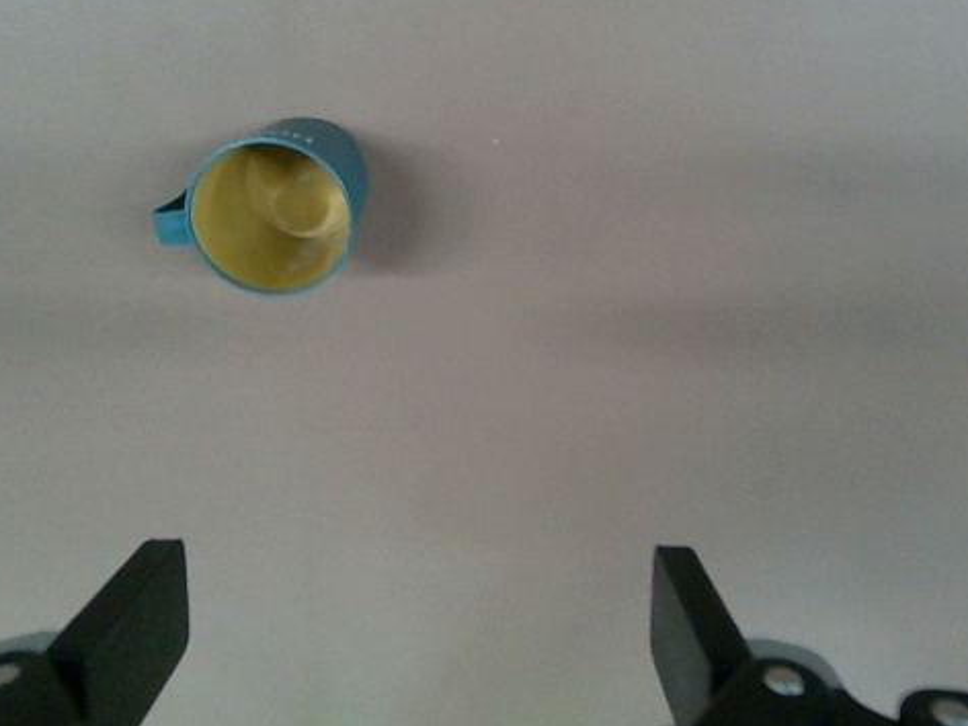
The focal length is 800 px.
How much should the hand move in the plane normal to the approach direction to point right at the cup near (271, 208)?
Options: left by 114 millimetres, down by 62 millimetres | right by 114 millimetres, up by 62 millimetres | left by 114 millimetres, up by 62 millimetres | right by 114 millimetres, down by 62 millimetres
left by 114 millimetres, up by 62 millimetres
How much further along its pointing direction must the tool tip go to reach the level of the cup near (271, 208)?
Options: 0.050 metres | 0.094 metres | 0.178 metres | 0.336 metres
0.336 metres
